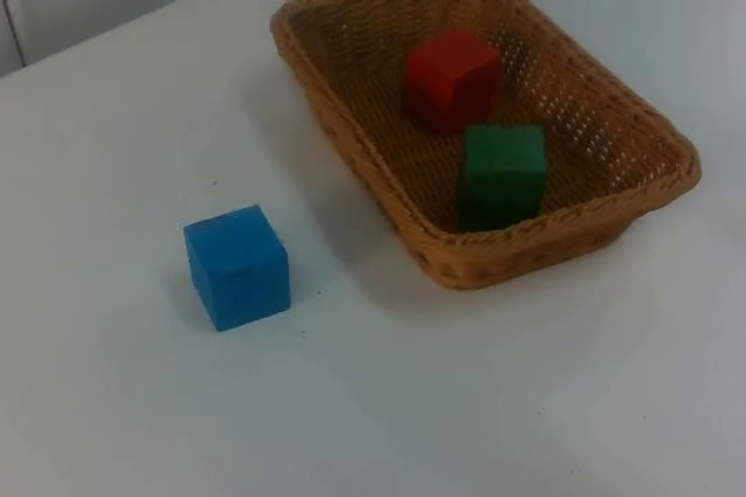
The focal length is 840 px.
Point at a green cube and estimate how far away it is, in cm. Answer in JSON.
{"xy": [504, 178], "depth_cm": 52.2}
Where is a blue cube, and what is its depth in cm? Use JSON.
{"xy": [240, 266], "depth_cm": 48.8}
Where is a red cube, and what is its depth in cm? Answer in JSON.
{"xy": [455, 69], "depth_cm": 59.1}
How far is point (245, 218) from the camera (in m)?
0.514
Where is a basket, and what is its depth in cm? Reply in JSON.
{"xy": [619, 163], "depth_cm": 57.0}
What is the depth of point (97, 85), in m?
0.695
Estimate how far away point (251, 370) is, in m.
0.501
